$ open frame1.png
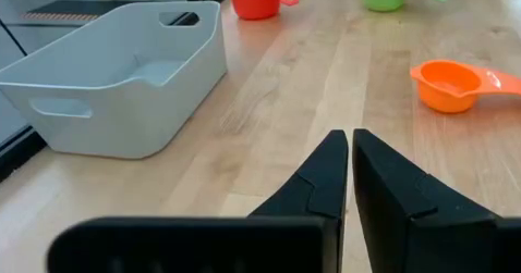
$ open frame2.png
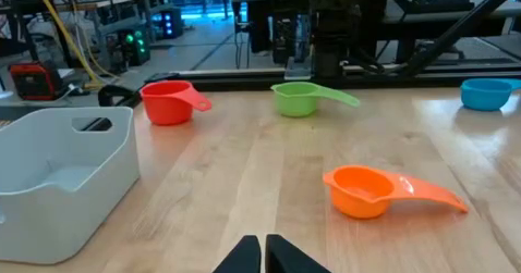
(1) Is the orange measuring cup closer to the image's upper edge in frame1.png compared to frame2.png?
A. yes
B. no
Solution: A. yes
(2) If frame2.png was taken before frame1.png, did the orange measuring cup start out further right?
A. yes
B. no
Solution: B. no
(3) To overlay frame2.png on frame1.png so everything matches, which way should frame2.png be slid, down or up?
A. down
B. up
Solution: B. up
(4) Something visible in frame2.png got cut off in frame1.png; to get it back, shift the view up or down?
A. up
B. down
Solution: A. up
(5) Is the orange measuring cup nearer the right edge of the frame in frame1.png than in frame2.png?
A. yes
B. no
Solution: A. yes
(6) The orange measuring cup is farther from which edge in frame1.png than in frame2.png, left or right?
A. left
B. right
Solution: A. left
